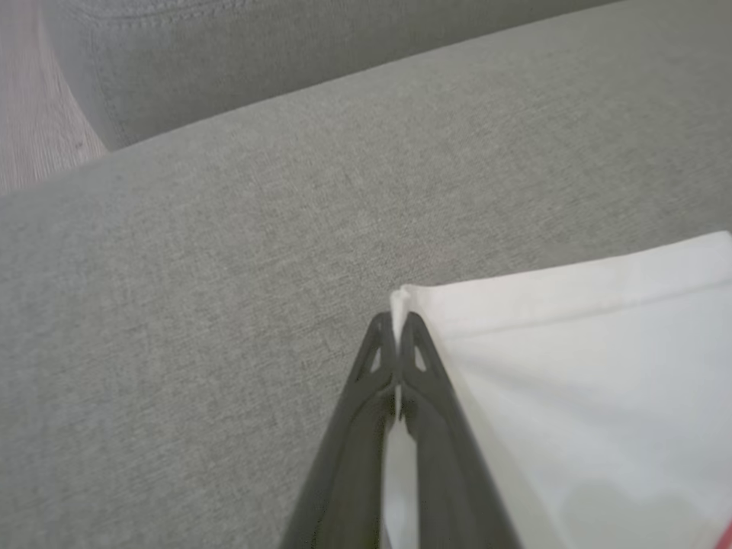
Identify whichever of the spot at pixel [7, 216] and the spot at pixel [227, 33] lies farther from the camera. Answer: the spot at pixel [227, 33]
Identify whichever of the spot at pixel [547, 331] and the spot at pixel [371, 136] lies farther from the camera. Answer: the spot at pixel [371, 136]
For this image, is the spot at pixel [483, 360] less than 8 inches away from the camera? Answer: yep
